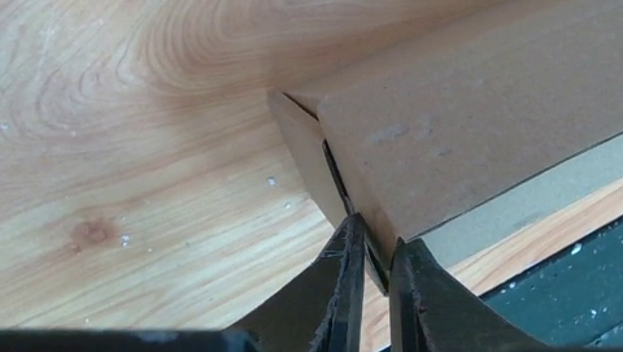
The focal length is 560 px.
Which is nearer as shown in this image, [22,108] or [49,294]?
[22,108]

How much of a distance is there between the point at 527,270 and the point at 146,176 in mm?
196

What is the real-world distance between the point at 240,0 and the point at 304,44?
0.030 meters

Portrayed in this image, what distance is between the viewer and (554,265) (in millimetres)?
290

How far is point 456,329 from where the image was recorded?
77 millimetres

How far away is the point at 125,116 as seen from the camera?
0.218 meters

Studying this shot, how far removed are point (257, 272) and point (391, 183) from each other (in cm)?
13.0

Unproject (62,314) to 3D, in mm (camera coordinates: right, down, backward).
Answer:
(-96, 54, -234)

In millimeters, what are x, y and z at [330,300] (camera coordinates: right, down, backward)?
(3, 20, -91)

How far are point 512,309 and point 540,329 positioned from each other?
25 millimetres

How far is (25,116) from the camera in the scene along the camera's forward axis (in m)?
0.210

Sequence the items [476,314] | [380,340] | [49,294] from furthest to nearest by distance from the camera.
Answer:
[380,340] > [49,294] > [476,314]

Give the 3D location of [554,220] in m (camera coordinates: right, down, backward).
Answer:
(0.129, 0.023, -0.284)

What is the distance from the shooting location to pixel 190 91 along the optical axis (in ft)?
0.726

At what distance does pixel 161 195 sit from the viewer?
0.754 ft

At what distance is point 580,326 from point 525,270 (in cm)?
5.7

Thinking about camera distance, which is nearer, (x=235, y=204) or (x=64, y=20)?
(x=64, y=20)

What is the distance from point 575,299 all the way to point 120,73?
257 mm

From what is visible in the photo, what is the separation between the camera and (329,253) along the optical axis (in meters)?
0.116

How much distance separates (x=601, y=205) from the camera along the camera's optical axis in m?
0.290

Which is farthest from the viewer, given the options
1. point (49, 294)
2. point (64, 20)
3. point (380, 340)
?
point (380, 340)

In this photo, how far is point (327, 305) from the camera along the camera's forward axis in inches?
3.47
